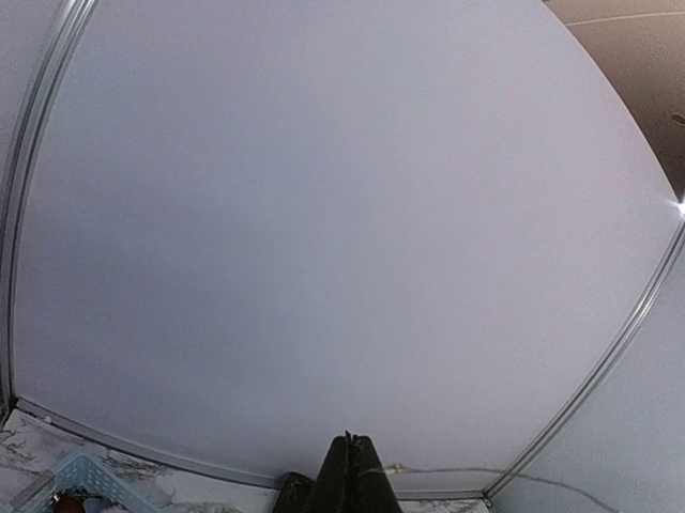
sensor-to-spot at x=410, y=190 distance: 46.2cm
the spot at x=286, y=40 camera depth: 35.5cm
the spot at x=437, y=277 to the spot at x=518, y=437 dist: 58.9cm
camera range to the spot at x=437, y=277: 52.5cm
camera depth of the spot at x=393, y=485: 72.8cm
